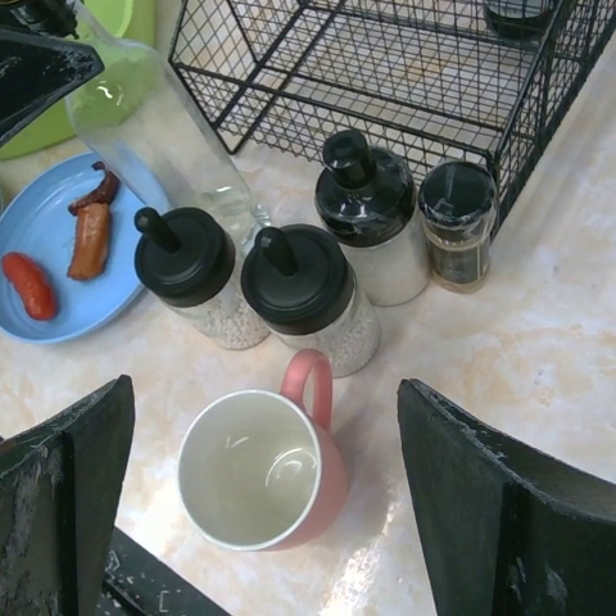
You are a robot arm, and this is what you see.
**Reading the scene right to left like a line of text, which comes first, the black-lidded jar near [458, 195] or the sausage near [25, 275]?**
the black-lidded jar

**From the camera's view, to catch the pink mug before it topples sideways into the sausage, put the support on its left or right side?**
left

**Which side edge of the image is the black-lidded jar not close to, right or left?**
left

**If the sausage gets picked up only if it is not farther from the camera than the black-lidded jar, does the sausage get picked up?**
no

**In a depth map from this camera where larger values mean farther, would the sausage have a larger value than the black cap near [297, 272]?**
yes

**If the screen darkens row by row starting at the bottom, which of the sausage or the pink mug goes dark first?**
the pink mug

